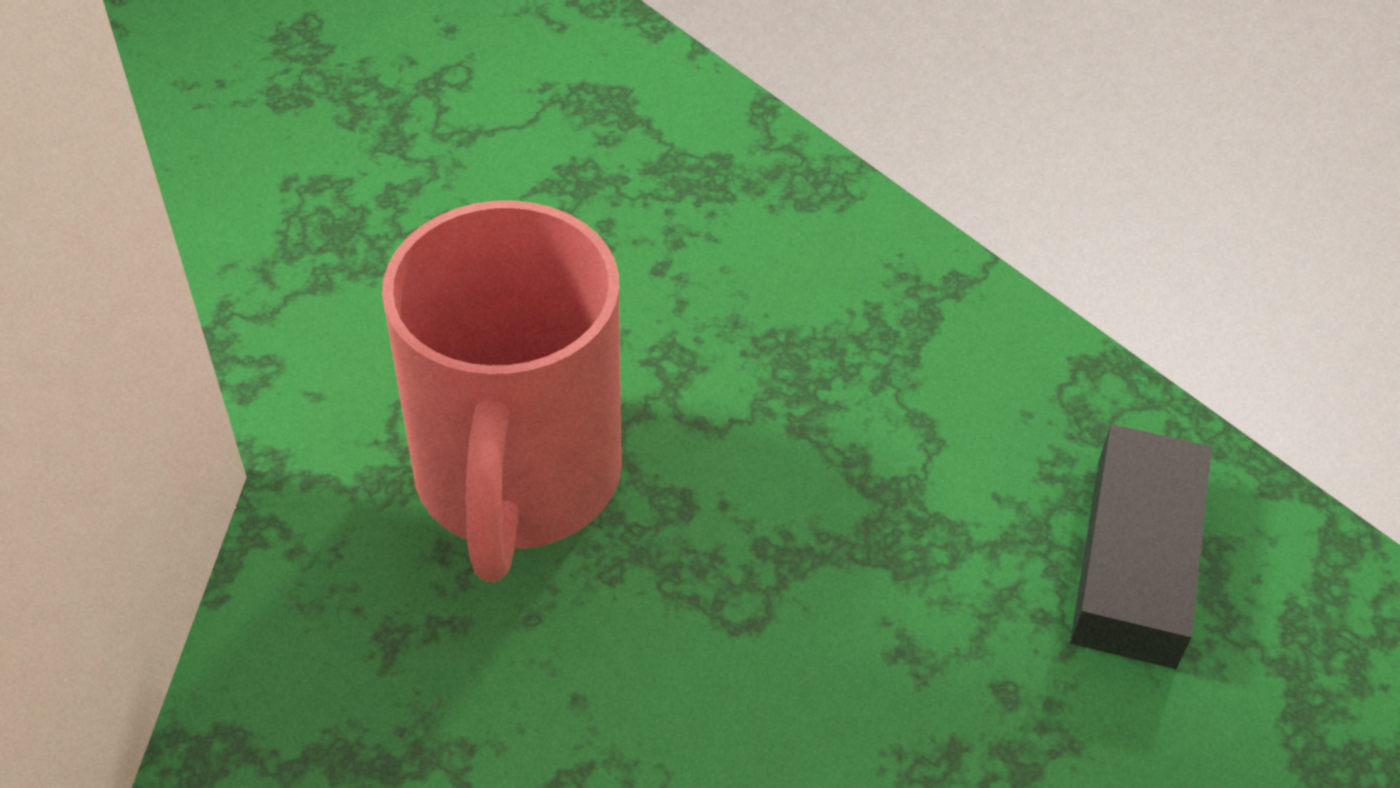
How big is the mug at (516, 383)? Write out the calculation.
Physical size ~ 11.0 cm
Edges: (485, 202), (545, 544)
Apparent size = sqrt((545 - 485)**2 + (544 - 202)**2) = 347 px
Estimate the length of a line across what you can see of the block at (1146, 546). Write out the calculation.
Physical size ~ 3.5 cm
Edges: (1086, 537), (1200, 555)
Apparent size = sqrt((1200 - 1086)**2 + (555 - 537)**2) = 115 px
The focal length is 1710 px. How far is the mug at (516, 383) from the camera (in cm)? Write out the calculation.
Depth = focal length * physical size / apparent size = 1710 * 11.0 / 347 = 54.2 cm
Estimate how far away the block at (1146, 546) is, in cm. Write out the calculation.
Depth = focal length * physical size / apparent size = 1710 * 3.5 / 115 = 52.0 cm
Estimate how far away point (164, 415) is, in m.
0.485
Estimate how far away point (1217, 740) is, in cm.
51.2
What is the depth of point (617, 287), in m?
0.503
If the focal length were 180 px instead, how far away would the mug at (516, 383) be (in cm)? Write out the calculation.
Depth = focal length * physical size / apparent size = 180 * 11.0 / 347 = 5.7 cm
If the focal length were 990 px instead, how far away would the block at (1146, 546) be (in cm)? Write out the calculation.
Depth = focal length * physical size / apparent size = 990 * 3.5 / 115 = 30.1 cm
